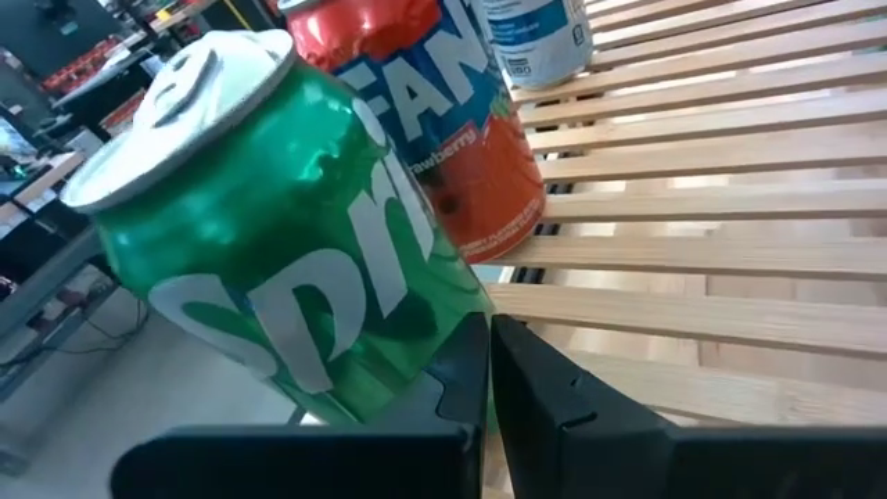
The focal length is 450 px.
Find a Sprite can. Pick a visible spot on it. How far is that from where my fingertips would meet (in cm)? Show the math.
Where the fingertips would meet: pixel (489, 332), depth ≈ 11.0 cm
Sprite can: pixel (275, 240), depth ≈ 8.4 cm
Ahead = object depth - fingertip depth = 8.4 - 11.0 = -2.6 cm
Right of the fingertips ≈ -4.3 cm
Down from the fingertips ≈ -2.2 cm
Total distance = √(ahead² + right² + down²) = √((-2.6)² + (-4.3)² + (-2.2)²) = 5.5 cm
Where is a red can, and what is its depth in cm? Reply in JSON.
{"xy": [405, 47], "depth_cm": 13.4}
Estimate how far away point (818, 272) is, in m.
0.139
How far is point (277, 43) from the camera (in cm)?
9.2
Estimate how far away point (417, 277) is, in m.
0.108
